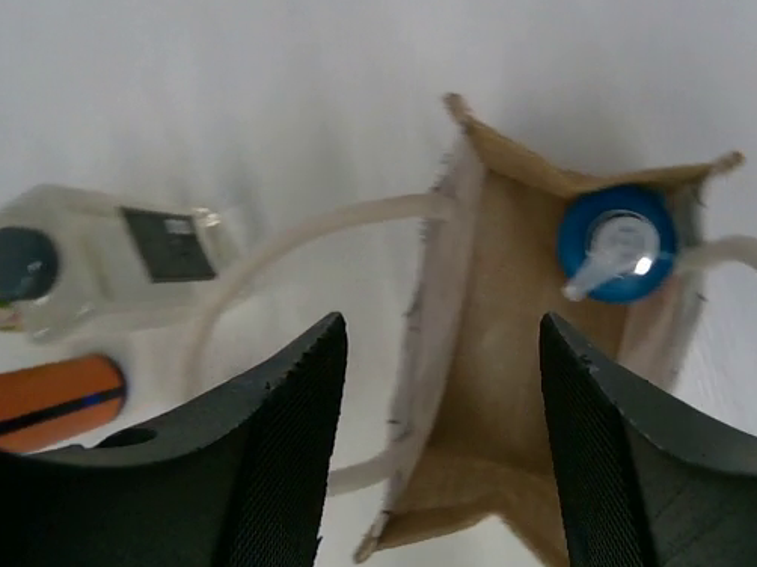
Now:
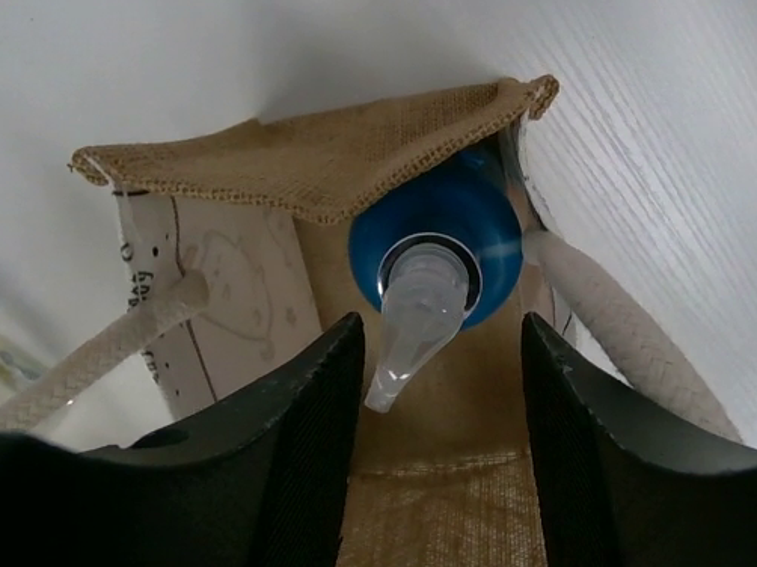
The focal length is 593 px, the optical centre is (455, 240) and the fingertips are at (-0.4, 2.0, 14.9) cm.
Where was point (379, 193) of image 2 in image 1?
[608, 183]
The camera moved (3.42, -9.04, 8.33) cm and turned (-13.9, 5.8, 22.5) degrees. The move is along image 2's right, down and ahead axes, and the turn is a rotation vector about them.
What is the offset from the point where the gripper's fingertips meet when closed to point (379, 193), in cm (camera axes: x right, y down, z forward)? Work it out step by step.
Match in image 1: (608, 183)
Lens distortion: small
Without the rotation = (608, 183) rotated by (13.9, -5.8, -22.5) degrees = (491, -9)
Disparity in y = -9 - 193 = -202 px
Pixels from centre = -9 - 240 = -249 px
Depth = (focal length × move down - pixels from centre × move ahead) / disparity = (593 × (-9.04) - (-249) × 8.33) / (-202) = (-5360.72 - (-2074.17)) / (-202) = -3286.55 / (-202) = 16.3 cm
Right of the camera = (x - centre x) × depth / focal length = (379 - 455) × 16.3 / 593 = -2.1 cm
Down from the camera = (y - centre y) × depth / focal length = (193 - 240) × 16.3 / 593 = -1.3 cm
From the fingertips = (right, down, depth) - fingertips = (-2.1, -1.3, 16.3) - (-0.4, 2.0, 14.9) = (-1.7, -3.3, 1.4) cm
Would the fingertips close on that exact spot? no
